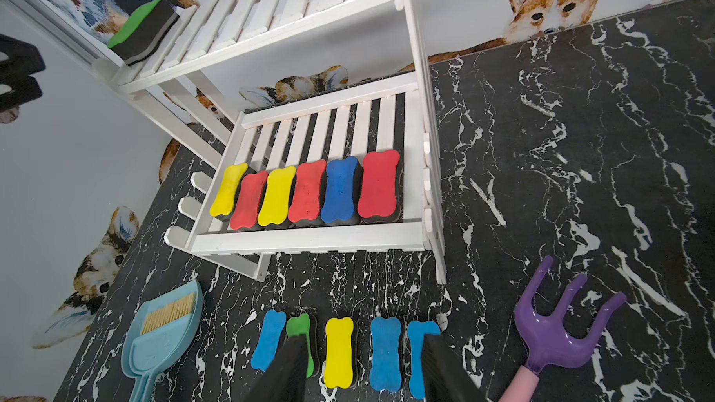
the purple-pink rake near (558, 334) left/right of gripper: right
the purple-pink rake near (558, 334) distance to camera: 0.268m
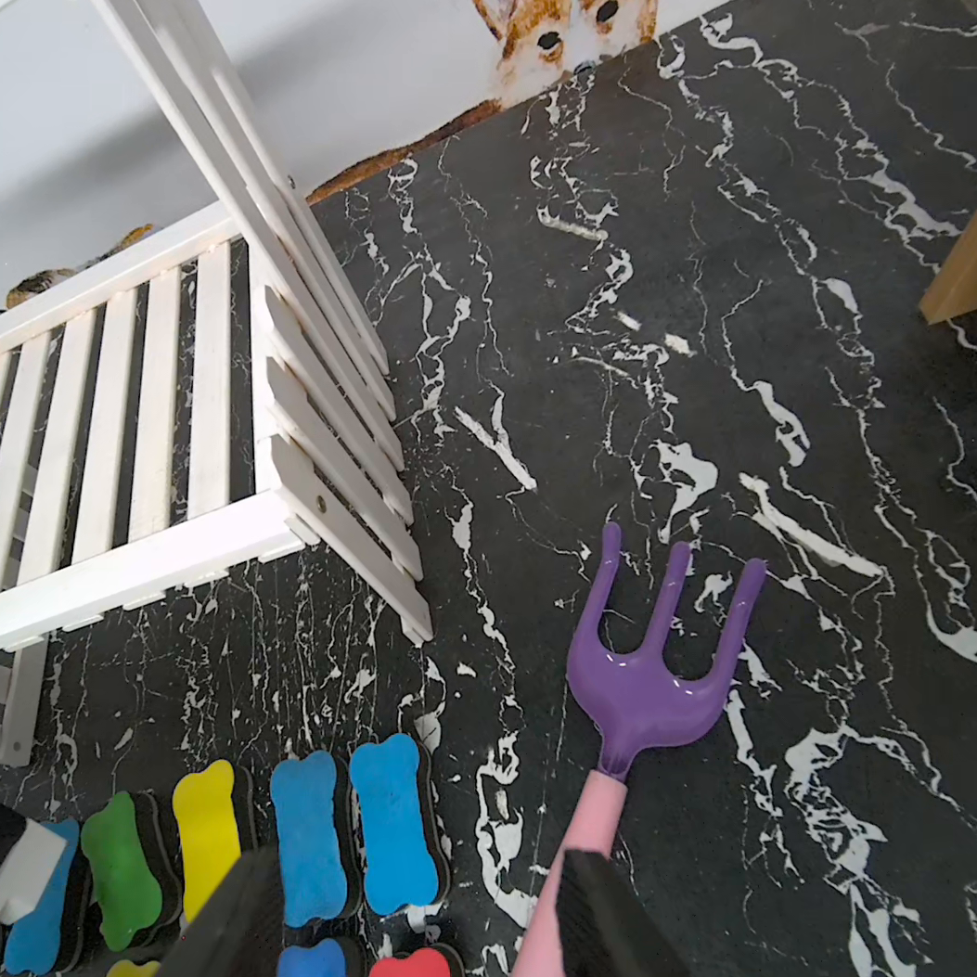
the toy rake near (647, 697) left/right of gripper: right
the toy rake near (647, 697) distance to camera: 0.285m
